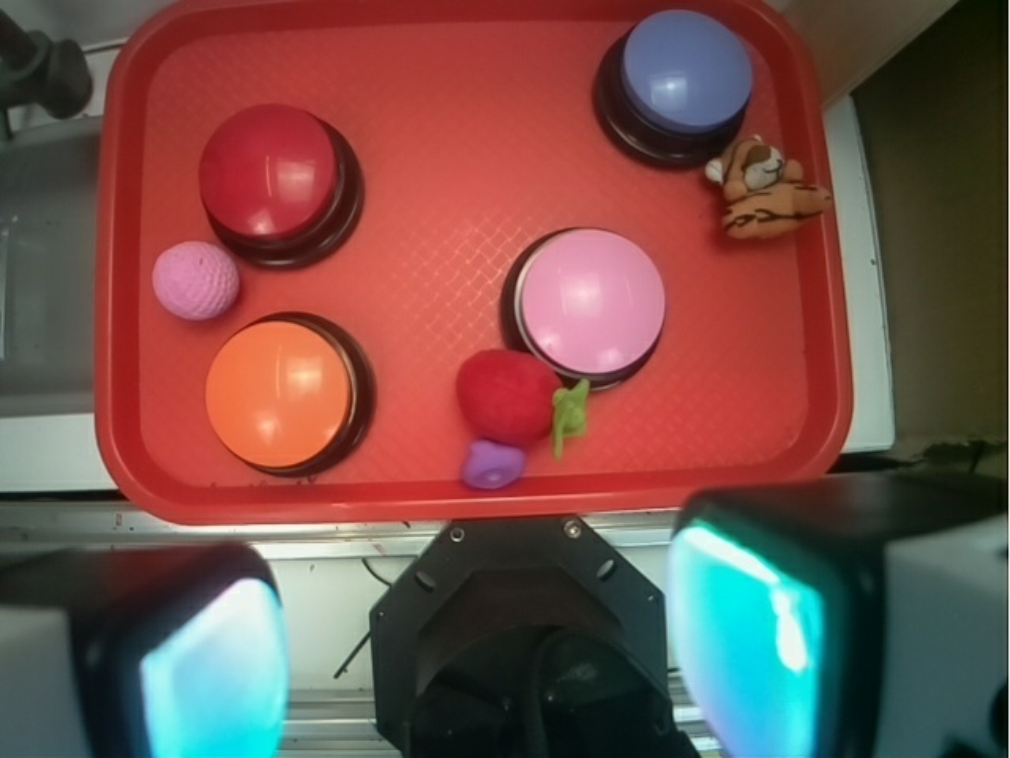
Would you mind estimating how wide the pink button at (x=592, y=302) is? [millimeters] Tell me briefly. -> Width-wise, the pink button at (x=592, y=302) comes in at 76 millimeters.
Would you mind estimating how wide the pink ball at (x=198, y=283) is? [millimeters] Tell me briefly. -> Width-wise, the pink ball at (x=198, y=283) comes in at 41 millimeters.
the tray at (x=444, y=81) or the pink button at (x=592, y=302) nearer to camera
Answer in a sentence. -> Of the tray at (x=444, y=81) and the pink button at (x=592, y=302), nearest the camera position is the pink button.
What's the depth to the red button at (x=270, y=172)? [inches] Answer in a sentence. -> From the viewpoint of this photo, the red button at (x=270, y=172) is 9.7 inches away.
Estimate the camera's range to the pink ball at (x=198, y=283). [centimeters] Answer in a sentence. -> The z-distance from the camera to the pink ball at (x=198, y=283) is 24.7 centimeters.
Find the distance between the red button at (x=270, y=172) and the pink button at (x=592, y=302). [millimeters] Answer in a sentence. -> The distance separating the red button at (x=270, y=172) and the pink button at (x=592, y=302) is roughly 168 millimeters.
